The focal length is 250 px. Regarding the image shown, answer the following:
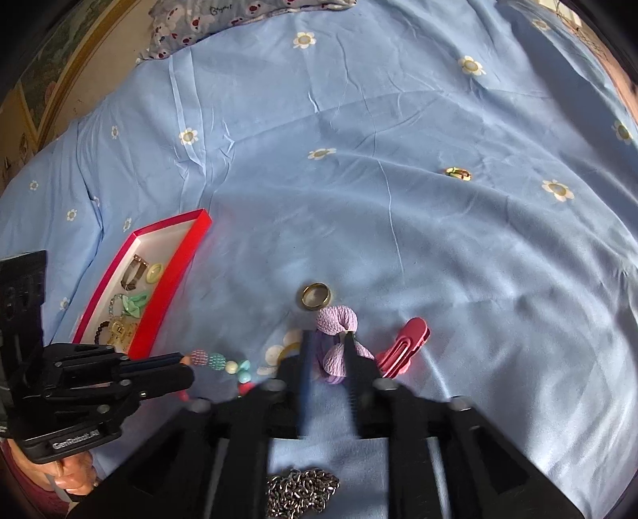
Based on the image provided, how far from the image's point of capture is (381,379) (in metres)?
0.086

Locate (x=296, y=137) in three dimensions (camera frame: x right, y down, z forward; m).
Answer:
(-0.050, -0.245, 0.392)

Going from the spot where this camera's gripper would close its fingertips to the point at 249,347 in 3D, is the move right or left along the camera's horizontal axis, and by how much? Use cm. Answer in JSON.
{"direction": "left", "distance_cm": 5.9}

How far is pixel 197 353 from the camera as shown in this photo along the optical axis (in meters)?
0.147

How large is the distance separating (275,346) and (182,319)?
0.402 feet

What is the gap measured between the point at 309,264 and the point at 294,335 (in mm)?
67

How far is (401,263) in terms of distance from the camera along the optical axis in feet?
0.597

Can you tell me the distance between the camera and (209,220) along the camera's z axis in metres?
0.332

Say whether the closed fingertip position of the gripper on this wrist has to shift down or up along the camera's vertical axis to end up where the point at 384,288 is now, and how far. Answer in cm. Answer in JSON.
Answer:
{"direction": "up", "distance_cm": 2.6}

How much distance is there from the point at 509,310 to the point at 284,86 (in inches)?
19.97

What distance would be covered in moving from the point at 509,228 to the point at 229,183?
1.370 ft

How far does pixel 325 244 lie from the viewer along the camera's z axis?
0.222 metres

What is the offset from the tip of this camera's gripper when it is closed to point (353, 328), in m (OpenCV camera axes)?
(0.016, -0.004, 0.013)

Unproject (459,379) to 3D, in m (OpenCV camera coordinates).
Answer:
(0.077, 0.060, 0.114)

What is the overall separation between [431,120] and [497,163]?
133mm

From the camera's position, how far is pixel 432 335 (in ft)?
0.457

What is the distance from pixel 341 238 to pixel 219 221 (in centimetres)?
21.2

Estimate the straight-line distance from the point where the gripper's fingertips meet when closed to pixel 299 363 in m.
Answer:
0.034

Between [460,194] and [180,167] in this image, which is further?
[180,167]

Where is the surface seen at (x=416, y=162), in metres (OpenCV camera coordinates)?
(0.113, -0.137, 0.265)

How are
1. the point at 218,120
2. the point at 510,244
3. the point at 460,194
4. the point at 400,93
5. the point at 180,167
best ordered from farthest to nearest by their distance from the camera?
the point at 180,167
the point at 218,120
the point at 400,93
the point at 460,194
the point at 510,244

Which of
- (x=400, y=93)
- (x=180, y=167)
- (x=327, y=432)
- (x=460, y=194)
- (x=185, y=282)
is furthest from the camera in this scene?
(x=180, y=167)

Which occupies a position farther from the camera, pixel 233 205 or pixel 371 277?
pixel 233 205

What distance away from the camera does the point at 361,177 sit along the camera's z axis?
266mm

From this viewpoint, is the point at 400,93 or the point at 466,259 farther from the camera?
the point at 400,93

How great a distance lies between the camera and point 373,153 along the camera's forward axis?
1.005 feet

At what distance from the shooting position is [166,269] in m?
0.250
